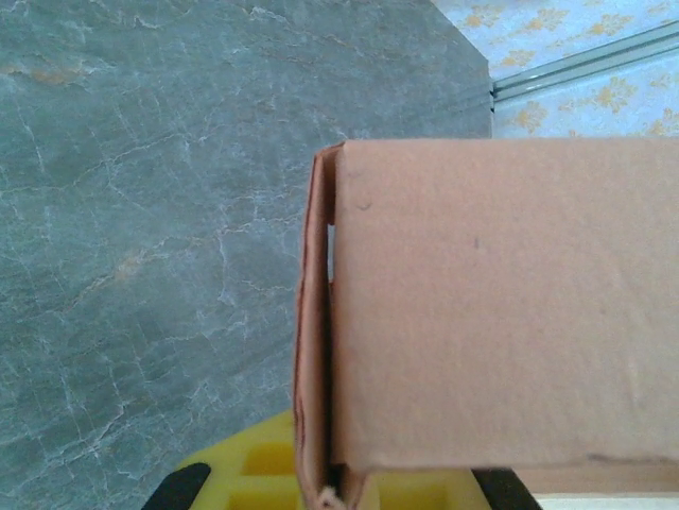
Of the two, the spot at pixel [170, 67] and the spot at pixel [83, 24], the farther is the spot at pixel [170, 67].
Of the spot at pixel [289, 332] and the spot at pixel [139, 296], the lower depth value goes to the spot at pixel [139, 296].
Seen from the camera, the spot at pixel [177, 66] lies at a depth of 0.253 meters.
